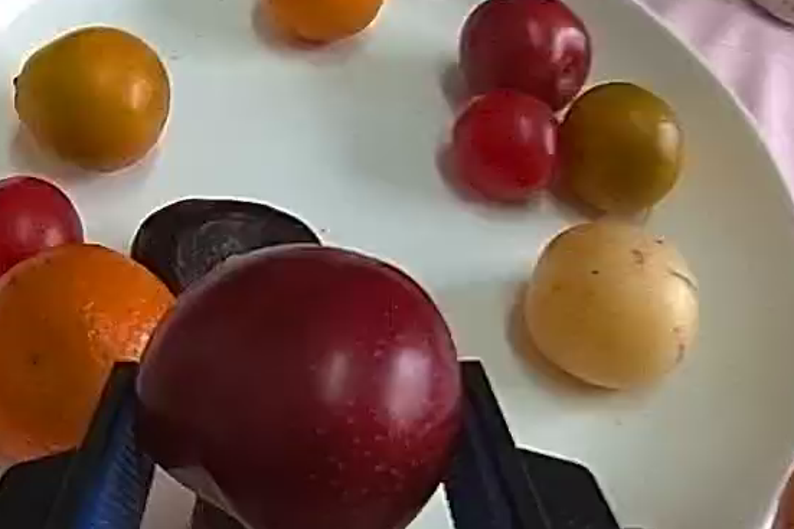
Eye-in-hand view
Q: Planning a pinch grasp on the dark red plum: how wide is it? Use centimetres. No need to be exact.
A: 4 centimetres.
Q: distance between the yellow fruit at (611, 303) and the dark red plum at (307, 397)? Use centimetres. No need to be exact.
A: 12 centimetres.
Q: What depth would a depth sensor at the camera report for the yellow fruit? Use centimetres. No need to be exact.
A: 19 centimetres.
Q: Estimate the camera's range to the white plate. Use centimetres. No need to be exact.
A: 24 centimetres.
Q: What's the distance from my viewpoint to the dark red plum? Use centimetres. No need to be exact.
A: 10 centimetres.
